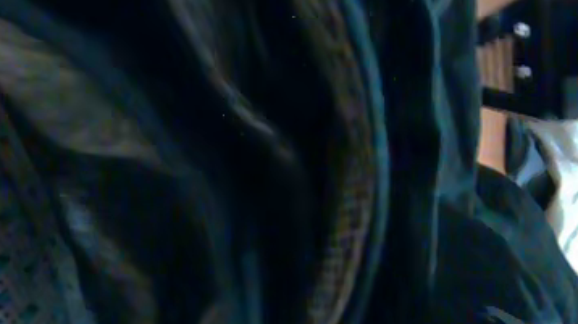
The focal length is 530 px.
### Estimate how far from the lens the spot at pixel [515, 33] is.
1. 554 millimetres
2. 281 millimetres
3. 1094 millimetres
2

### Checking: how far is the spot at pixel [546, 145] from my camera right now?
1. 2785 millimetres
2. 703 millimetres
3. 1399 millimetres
2

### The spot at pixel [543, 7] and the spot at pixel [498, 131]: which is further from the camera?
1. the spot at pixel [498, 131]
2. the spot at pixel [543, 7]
1

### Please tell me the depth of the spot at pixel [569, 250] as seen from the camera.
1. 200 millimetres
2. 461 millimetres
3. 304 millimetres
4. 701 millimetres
4

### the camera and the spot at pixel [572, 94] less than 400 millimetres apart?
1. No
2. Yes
2

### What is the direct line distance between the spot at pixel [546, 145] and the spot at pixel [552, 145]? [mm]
9 millimetres

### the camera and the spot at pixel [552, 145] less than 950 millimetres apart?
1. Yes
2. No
1

